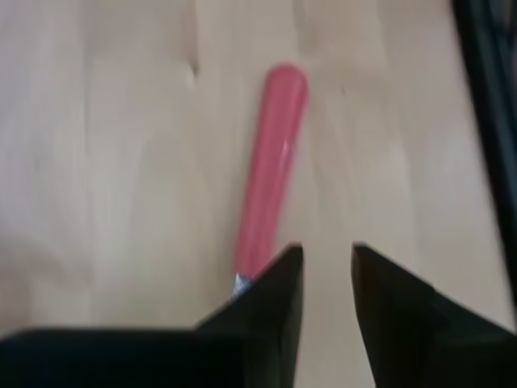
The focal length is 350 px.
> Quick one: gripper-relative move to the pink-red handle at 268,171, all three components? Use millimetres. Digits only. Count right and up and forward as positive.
[-21, 13, 52]
